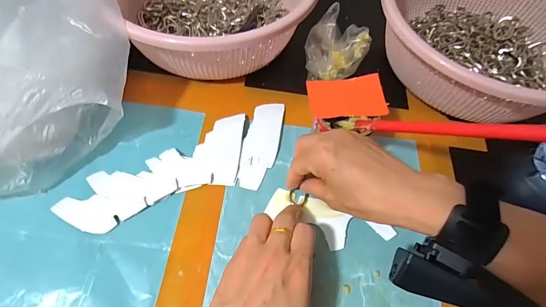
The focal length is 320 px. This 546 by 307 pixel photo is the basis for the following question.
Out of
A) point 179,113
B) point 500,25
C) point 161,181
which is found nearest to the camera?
point 161,181

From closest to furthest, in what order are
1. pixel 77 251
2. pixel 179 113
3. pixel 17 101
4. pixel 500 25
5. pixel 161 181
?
1. pixel 17 101
2. pixel 77 251
3. pixel 161 181
4. pixel 179 113
5. pixel 500 25

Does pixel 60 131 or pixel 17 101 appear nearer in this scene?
pixel 17 101

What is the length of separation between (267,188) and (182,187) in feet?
0.30

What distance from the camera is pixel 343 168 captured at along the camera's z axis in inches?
10.22

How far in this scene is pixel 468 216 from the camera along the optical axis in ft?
0.72

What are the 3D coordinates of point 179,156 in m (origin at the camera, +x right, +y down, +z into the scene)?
(-0.107, 0.004, 0.367)

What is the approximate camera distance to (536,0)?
1.541 feet

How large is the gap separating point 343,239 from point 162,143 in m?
0.23

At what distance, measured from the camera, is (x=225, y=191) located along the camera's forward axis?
351mm

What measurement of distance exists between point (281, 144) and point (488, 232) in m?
0.23

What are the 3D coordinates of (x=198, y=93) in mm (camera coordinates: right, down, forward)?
(-100, -82, 431)

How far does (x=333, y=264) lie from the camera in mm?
315

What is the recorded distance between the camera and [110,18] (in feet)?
1.07

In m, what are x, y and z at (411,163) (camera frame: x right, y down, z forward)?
(0.165, 0.012, 0.381)

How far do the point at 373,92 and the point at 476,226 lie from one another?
16.7cm

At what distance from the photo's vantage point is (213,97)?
42.5 cm

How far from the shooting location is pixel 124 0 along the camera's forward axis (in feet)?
1.47

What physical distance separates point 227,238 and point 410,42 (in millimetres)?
296

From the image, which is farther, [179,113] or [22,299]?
[179,113]

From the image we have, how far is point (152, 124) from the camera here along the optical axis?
390 millimetres

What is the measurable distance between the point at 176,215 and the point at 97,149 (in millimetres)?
126

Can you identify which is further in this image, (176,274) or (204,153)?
(204,153)
